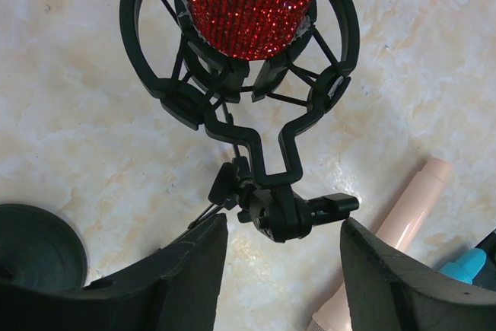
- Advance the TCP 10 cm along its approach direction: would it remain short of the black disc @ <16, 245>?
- nope
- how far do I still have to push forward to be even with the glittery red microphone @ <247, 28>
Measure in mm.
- 29 mm
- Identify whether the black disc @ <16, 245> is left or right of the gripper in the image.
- left
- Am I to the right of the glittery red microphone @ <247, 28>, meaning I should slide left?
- yep
